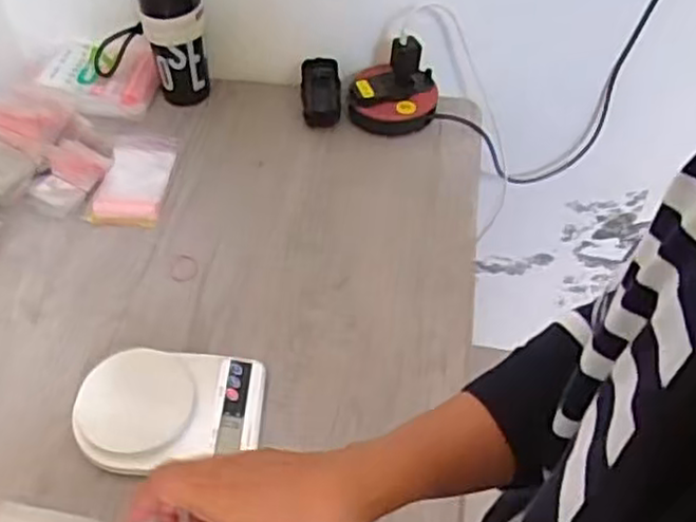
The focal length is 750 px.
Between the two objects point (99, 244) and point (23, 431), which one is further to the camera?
point (99, 244)

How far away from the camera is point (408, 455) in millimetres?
437

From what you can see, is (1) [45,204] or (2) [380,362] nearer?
(2) [380,362]

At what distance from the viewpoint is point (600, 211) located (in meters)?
1.24

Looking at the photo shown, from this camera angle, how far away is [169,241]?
0.89 meters

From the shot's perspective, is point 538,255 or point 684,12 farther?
point 538,255

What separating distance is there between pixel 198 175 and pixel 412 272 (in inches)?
11.78

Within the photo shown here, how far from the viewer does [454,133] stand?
1.02 meters

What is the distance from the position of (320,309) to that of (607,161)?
552 millimetres

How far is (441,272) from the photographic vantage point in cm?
88.5

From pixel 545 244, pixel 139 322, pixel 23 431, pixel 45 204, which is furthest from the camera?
pixel 545 244

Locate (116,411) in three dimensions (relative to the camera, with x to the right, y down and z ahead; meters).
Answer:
(-0.220, 0.143, 0.700)

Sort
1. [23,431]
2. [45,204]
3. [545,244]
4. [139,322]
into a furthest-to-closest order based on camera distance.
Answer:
[545,244] → [45,204] → [139,322] → [23,431]

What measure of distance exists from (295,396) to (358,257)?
204mm

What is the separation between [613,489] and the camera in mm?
272

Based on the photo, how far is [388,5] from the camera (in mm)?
1060

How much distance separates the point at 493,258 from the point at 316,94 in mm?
516

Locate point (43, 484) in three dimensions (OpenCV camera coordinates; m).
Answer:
(-0.287, 0.211, 0.691)

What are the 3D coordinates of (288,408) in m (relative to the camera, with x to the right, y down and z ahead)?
(-0.059, 0.146, 0.746)

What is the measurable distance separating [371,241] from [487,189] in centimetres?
39.1

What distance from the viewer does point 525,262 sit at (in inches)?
53.75

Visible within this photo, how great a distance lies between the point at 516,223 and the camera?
1260mm

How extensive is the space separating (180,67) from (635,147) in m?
0.66
